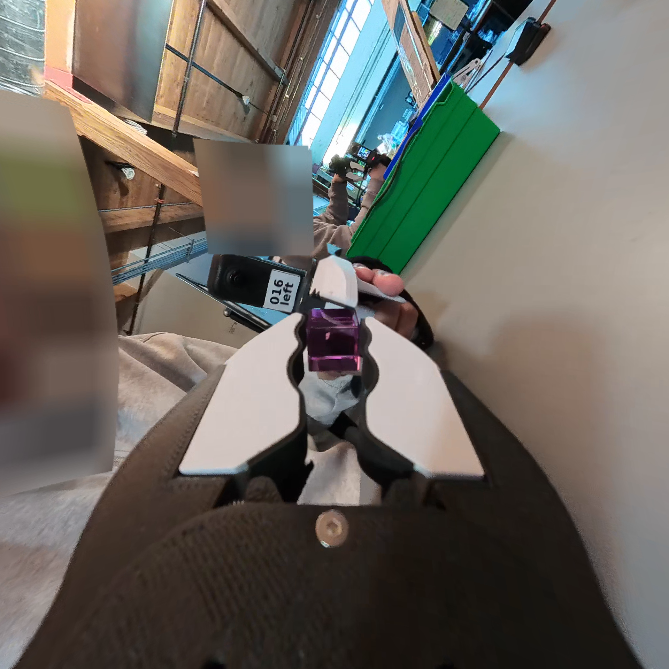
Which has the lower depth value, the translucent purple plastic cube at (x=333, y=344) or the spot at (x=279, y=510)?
spot at (x=279, y=510)
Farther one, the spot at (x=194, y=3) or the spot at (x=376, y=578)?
spot at (x=194, y=3)
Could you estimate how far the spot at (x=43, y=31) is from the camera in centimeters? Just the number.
139.5
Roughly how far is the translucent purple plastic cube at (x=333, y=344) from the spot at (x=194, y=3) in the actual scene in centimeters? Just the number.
477.1
